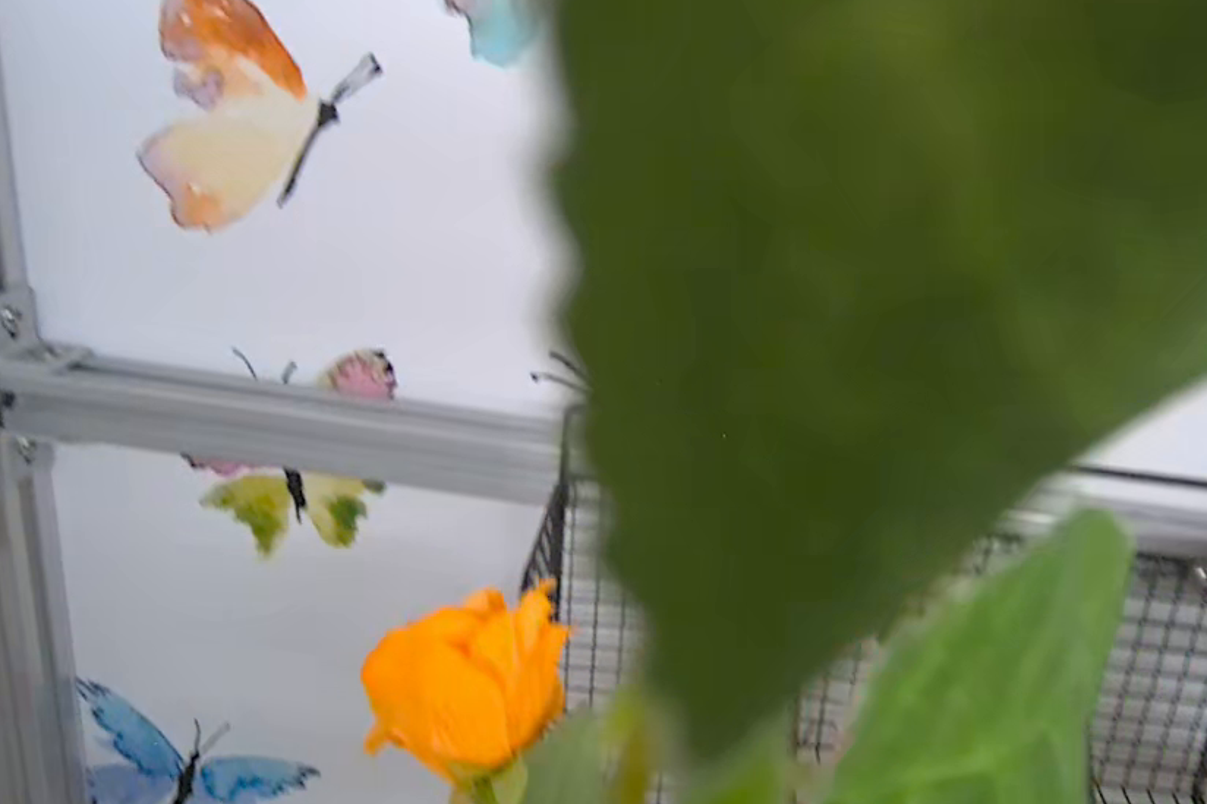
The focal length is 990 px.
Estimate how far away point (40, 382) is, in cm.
46.0
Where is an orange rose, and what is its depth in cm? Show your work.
Pixel: (462, 675)
Edge pixels: (370, 734), (562, 647)
Size in the image = √((562 - 370)² + (734 - 647)²) = 211 px
Actual size ≈ 6.4 cm
Distance = focal length × actual size / size in the image = 990 × 6.4 / 211 = 30.0 cm
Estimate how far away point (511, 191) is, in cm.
45.1
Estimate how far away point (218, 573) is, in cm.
51.6
